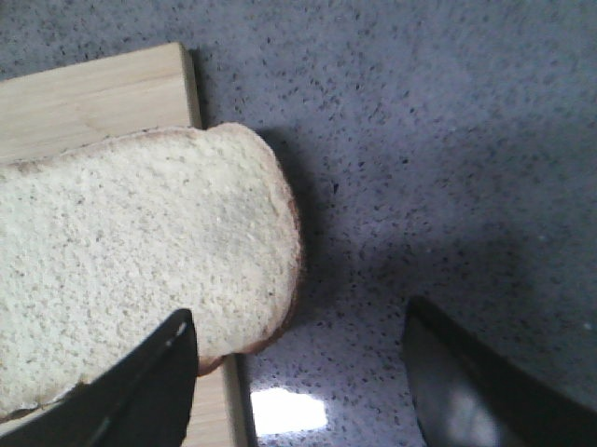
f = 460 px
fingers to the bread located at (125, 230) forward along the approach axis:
86 mm
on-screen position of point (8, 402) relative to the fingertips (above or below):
below
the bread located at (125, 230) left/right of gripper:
left
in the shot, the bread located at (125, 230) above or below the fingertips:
above
